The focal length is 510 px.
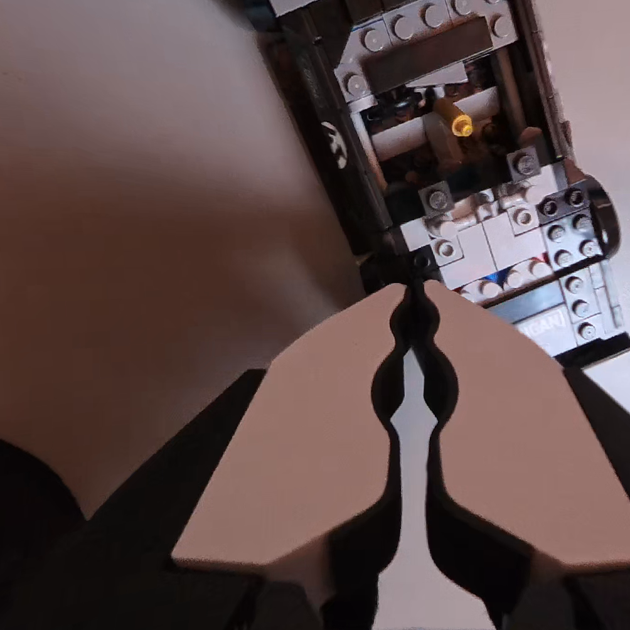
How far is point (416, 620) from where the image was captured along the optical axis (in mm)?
212

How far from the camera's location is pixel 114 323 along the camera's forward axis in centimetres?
17.9

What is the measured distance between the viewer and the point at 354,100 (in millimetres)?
131

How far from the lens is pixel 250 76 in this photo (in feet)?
0.507

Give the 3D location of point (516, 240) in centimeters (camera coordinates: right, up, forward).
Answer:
(5.9, 2.2, 13.9)

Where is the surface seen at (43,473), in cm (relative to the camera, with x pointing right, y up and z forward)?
(-8.7, -5.3, 19.1)

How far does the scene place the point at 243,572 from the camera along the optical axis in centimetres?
6.5

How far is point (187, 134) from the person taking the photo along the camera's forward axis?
16.1 centimetres

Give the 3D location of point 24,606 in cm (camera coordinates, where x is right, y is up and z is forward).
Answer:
(-9.0, -9.5, 18.6)

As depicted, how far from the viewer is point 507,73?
0.422 feet

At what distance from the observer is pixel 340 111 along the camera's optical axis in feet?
0.430

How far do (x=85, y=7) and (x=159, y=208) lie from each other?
2.14 inches

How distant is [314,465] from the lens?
3.07 inches
